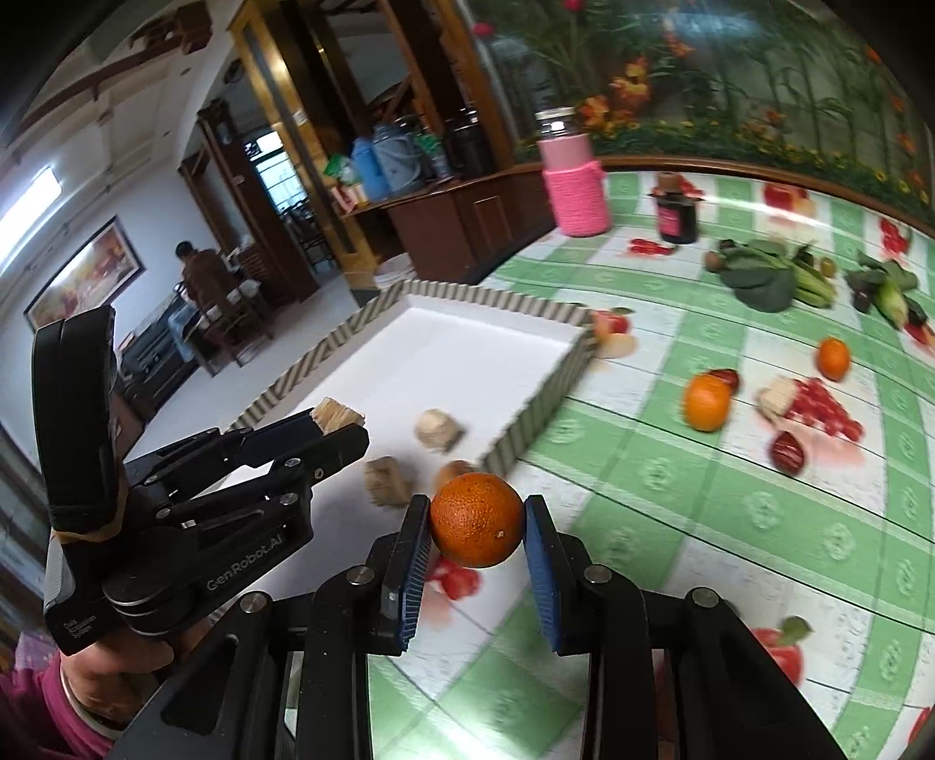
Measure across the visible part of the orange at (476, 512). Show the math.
Actual size ≈ 3.0 cm
Endpoints: (476, 473), (476, 567)
Size in pixels = 567 − 473 = 94 px
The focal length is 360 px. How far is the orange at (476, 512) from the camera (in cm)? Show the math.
Depth = focal length × actual size ÷ size in pixels = 360 × 3.0 ÷ 94 = 11.5 cm
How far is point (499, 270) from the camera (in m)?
0.42
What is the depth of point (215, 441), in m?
0.15
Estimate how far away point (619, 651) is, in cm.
5.2
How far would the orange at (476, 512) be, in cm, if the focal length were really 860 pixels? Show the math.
Depth = focal length × actual size ÷ size in pixels = 860 × 3.0 ÷ 94 = 27.4 cm
